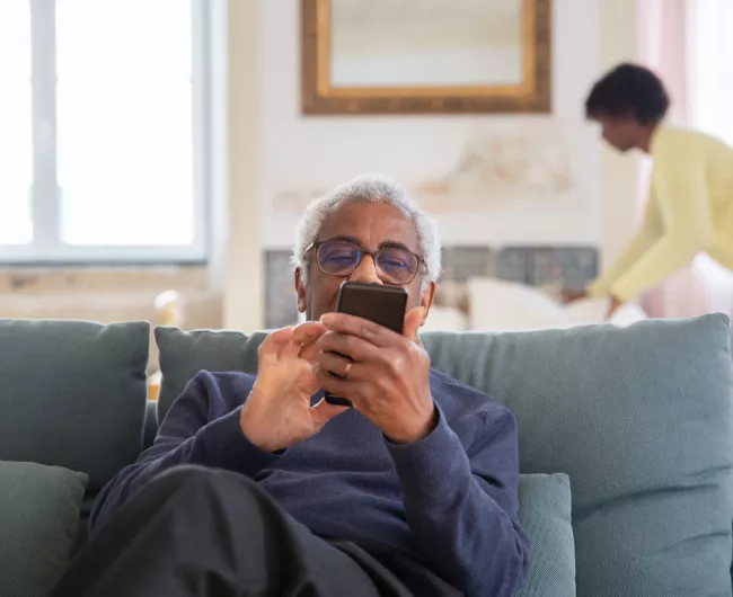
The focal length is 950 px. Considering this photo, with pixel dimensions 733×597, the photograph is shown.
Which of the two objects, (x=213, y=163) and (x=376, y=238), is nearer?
(x=376, y=238)

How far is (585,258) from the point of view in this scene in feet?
11.9

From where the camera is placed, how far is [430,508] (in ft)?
3.51

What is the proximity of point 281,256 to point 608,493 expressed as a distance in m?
2.32

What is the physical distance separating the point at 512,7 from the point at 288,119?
3.14 ft

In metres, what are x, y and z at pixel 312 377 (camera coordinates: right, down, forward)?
(-0.07, 0.10, 1.19)

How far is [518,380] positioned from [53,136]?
314 centimetres

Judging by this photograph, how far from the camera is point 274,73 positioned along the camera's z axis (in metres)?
3.65

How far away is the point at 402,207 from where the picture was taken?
1.45 meters

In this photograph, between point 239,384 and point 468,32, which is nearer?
point 239,384

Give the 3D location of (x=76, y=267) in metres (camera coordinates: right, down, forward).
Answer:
(-1.26, -0.13, 4.11)

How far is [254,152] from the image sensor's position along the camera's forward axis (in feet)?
12.0

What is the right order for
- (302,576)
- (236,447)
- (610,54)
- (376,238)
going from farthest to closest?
(610,54) > (376,238) > (236,447) > (302,576)

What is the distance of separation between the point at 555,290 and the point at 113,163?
1980 millimetres

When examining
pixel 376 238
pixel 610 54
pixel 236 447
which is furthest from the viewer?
pixel 610 54

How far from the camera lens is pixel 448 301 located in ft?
11.9

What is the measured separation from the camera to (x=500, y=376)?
159 centimetres

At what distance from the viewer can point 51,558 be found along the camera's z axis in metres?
1.39

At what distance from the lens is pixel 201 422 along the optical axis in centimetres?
140

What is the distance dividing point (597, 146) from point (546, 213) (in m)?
0.32

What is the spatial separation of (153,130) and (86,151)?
0.31 m

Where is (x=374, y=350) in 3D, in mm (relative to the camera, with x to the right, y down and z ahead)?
(9, 57, 1025)
